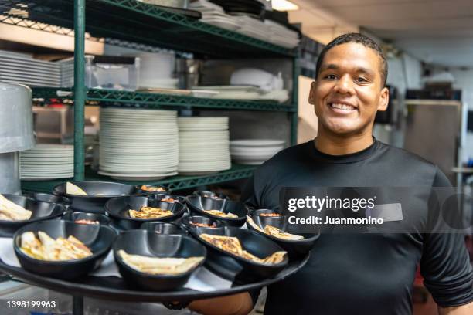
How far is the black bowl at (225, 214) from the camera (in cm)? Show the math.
Edge pixels: (185, 200), (246, 214)
Physical size ≈ 16.7 cm
Size in the image = √((246 − 185)² + (214 − 200)²) = 63 px
Focal length ≈ 480 px
Depth = focal length × physical size / size in the image = 480 × 16.7 / 63 = 127.2 cm
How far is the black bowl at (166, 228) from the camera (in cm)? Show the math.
Edge pixels: (140, 228), (186, 231)
Physical size ≈ 9.6 cm
Size in the image = √((186 − 140)² + (231 − 228)²) = 46 px
Depth = focal length × physical size / size in the image = 480 × 9.6 / 46 = 100.2 cm
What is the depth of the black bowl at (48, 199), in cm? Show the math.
Edge pixels: (26, 193), (69, 206)
Physical size ≈ 10.5 cm
Size in the image = √((69 − 26)² + (206 − 193)²) = 45 px
Depth = focal length × physical size / size in the image = 480 × 10.5 / 45 = 112.0 cm
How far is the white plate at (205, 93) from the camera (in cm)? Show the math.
Edge pixels: (191, 91), (219, 93)
Physical size ≈ 12.3 cm
Size in the image = √((219 − 191)² + (93 − 91)²) = 28 px
Depth = focal length × physical size / size in the image = 480 × 12.3 / 28 = 210.9 cm
